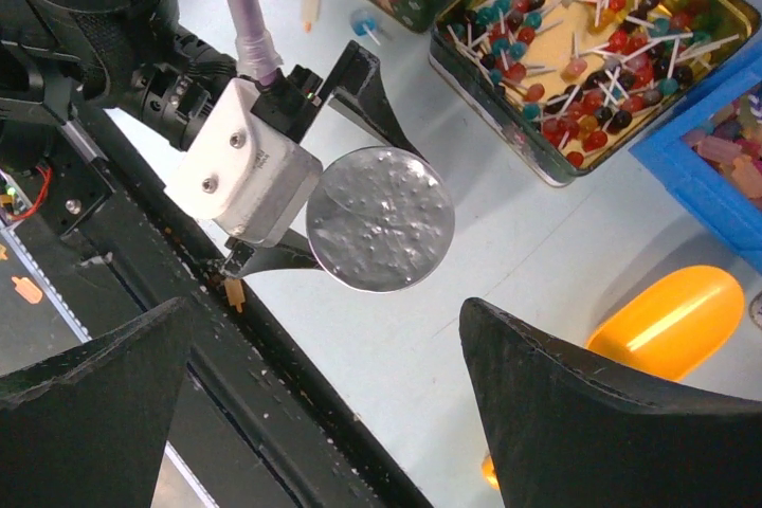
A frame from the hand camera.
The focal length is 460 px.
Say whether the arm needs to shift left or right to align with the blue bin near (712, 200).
Right.

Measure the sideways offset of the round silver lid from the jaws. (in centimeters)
Right by 3.2 cm.

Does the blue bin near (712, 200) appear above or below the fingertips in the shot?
Above.

